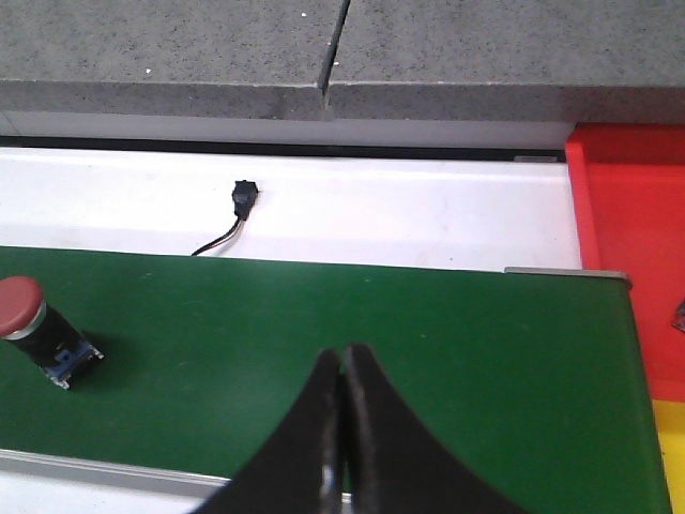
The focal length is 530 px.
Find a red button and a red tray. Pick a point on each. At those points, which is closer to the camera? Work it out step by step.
Red button: at (19, 291), depth ≈ 28.6 cm
Red tray: at (626, 168), depth ≈ 47.9 cm
Compare the depths: 28.6 < 47.9
Closer to the camera: red button
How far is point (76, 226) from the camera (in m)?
0.52
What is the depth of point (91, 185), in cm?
55.0
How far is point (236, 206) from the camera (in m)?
0.50
